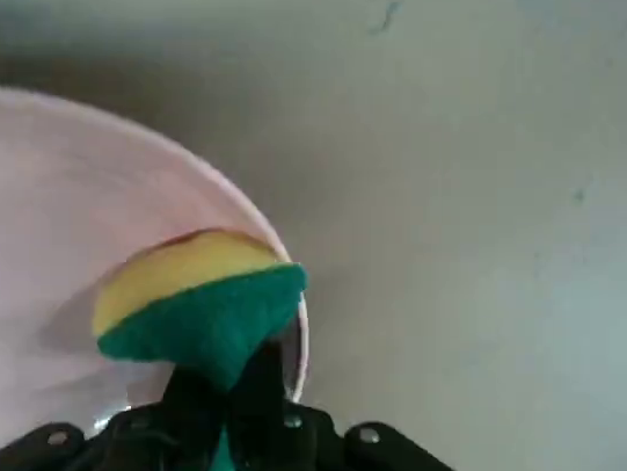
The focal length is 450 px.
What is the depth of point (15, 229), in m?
0.132
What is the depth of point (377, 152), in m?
0.169
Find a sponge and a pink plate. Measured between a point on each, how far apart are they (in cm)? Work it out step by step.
Sponge: pixel (197, 308), depth: about 13.4 cm
Pink plate: pixel (0, 237), depth: about 13.2 cm
Difference in the image plane: about 6.2 cm
Depth difference = 13.4 - 13.2 = 0.2 cm
Straight-line distance = sqrt(difference in the image plane^2 + depth difference^2) = sqrt(6.2^2 + 0.2^2) = 6.2 cm
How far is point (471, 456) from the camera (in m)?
0.282
